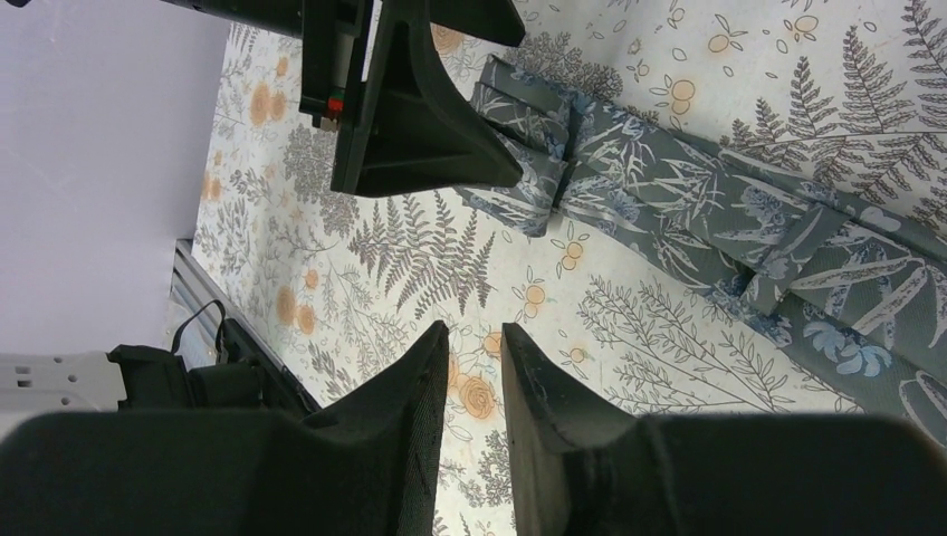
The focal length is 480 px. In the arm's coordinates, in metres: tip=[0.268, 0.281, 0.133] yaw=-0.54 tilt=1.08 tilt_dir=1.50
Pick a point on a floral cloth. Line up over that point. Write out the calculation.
Floral cloth: at (340, 268)
Spot straight below the gripper: (642, 313)
Offset right in the picture ≈ -0.267 m
Offset up in the picture ≈ 0.031 m
Picture right, in the arm's axes = (cos(yaw), sin(yaw)) = (cos(-0.54), sin(-0.54)) = (0.858, -0.514)
Picture up, in the arm's axes = (-sin(yaw), cos(yaw)) = (0.514, 0.858)
Move = offset right × picture right + offset up × picture up = -0.267 × (0.858, -0.514) + 0.031 × (0.514, 0.858) = (-0.213, 0.164) m
Goal = tip + move = (0.268, 0.281) + (-0.213, 0.164) = (0.055, 0.445) m
Length of the move = √((-0.213)² + 0.164²) = 0.269 m
Lined up before moving (within 0.02 m)? 0.269 ≥ 0.02, so no
